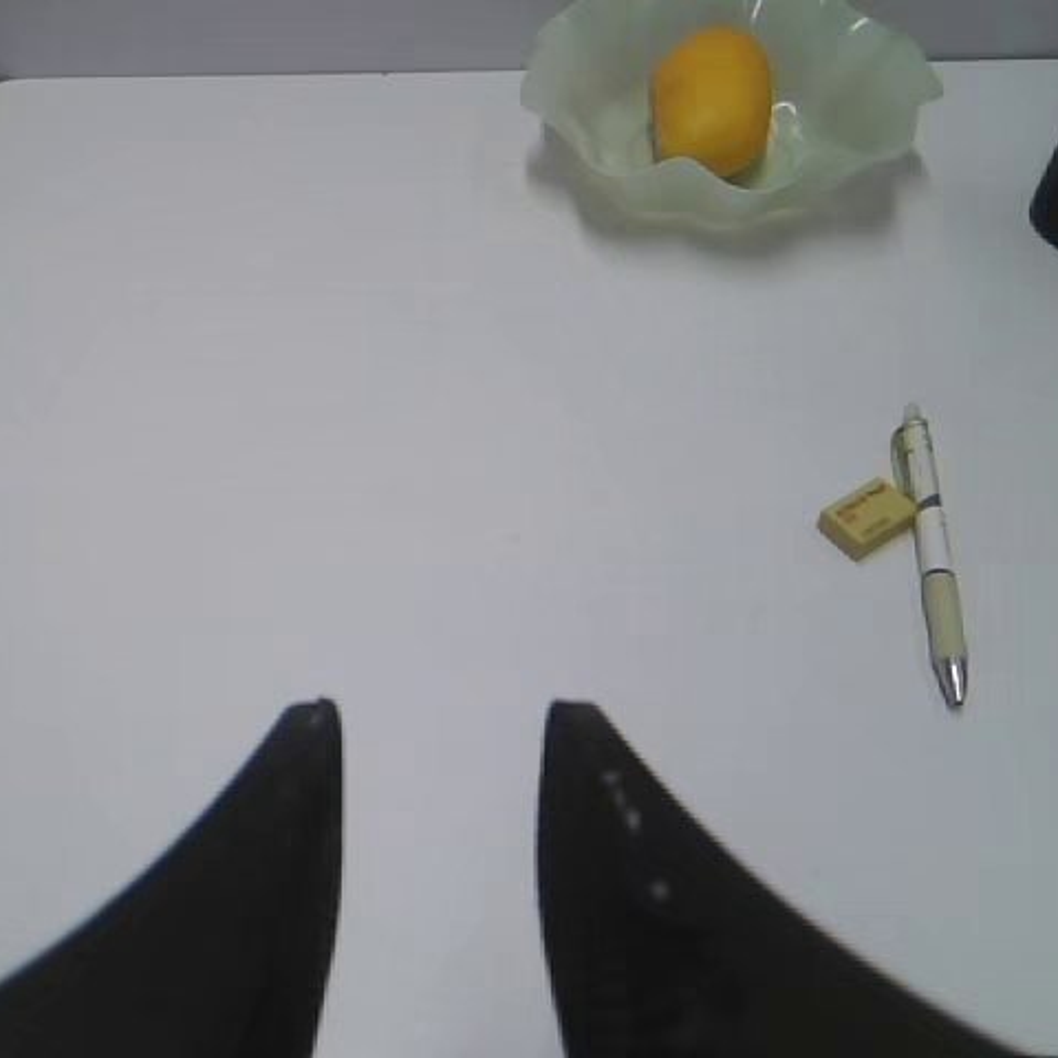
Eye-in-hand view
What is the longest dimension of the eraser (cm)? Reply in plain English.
I'd put the eraser at 3.4 centimeters.

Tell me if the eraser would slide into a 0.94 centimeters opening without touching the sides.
Nope.

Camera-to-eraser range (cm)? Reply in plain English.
I'd say 42.6 centimeters.

